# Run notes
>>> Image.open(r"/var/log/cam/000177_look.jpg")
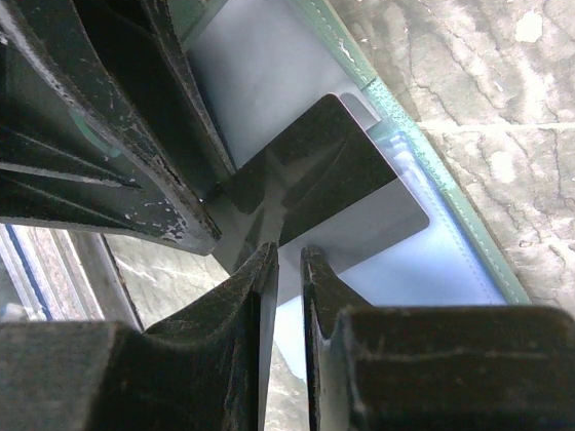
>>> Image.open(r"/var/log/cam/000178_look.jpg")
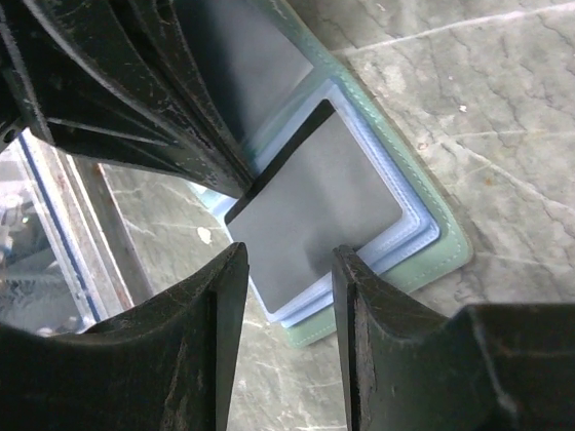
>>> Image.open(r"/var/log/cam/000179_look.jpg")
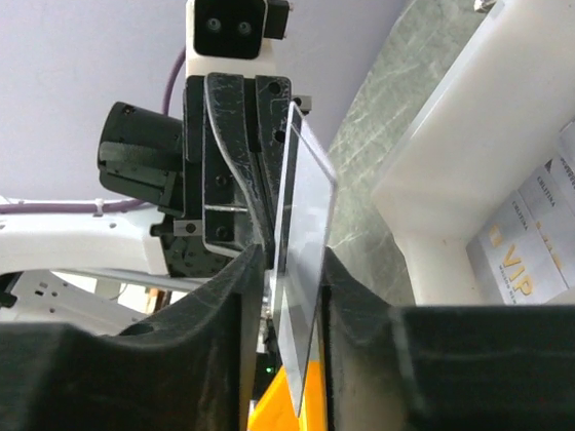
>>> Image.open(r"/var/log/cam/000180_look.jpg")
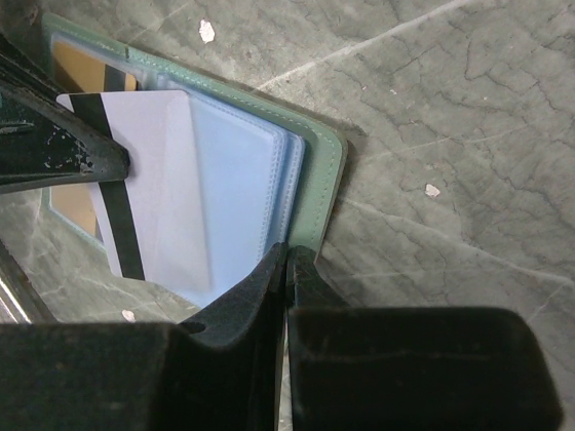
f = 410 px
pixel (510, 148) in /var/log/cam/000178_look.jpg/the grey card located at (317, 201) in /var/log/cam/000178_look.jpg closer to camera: pixel (510, 148) in /var/log/cam/000178_look.jpg
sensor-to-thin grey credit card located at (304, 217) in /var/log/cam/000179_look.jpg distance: 120 mm
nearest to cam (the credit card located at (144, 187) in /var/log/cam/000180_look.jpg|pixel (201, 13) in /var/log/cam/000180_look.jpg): pixel (201, 13) in /var/log/cam/000180_look.jpg
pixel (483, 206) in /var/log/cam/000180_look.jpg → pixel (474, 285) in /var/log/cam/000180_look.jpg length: 26 mm
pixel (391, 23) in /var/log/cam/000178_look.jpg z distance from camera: 133 mm
